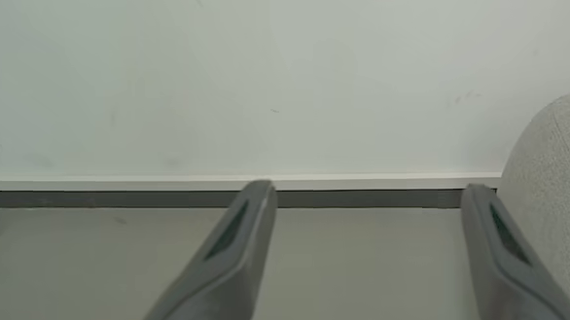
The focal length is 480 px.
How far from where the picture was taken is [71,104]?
857mm

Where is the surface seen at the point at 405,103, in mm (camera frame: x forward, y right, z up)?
(702, 179, 86)

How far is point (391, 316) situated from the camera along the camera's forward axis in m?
0.63

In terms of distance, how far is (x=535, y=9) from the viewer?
0.58 meters

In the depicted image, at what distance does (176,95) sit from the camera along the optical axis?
79.7 cm

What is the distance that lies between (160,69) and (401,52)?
36.9cm

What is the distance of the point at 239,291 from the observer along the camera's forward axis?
88 millimetres

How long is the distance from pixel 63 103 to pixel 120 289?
322mm

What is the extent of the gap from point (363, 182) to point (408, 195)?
80mm

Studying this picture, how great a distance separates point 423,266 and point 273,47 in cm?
39.4

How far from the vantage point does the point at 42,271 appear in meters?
0.85

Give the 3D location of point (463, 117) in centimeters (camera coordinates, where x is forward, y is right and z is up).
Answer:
(68.9, 26.7, 6.6)

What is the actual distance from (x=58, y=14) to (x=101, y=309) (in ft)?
1.45

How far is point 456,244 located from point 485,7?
35.7cm

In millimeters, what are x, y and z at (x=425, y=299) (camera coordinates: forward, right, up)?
(643, 194, -196)

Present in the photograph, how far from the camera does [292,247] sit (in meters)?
0.79

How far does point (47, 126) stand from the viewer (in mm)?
896

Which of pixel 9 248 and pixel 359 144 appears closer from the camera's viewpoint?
pixel 359 144

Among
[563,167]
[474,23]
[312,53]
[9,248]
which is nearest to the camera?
[563,167]

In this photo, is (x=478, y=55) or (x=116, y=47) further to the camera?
(x=116, y=47)

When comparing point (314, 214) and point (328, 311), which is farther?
point (314, 214)

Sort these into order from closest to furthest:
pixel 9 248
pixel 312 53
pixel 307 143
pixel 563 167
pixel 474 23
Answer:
1. pixel 563 167
2. pixel 474 23
3. pixel 312 53
4. pixel 307 143
5. pixel 9 248

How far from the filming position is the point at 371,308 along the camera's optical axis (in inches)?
25.72
